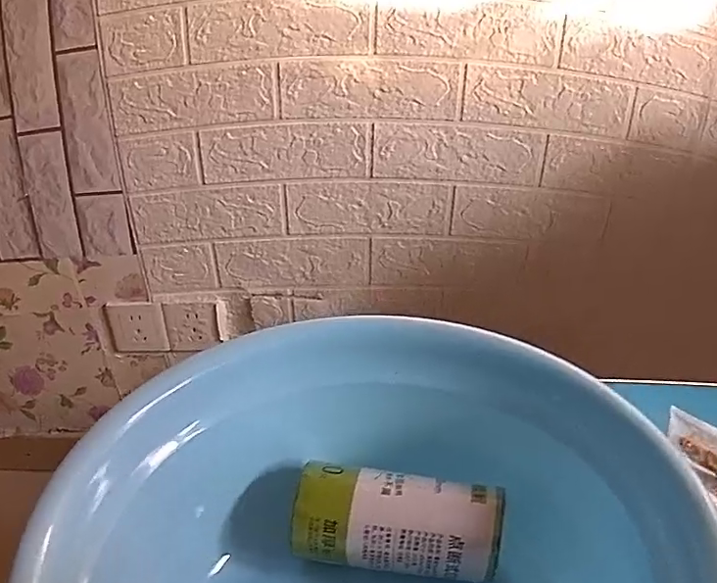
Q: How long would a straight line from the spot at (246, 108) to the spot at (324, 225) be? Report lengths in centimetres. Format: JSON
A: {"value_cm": 17.8}
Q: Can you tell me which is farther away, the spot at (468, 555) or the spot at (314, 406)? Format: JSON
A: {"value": "spot at (314, 406)"}
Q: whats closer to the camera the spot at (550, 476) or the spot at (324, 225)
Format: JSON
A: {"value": "spot at (550, 476)"}
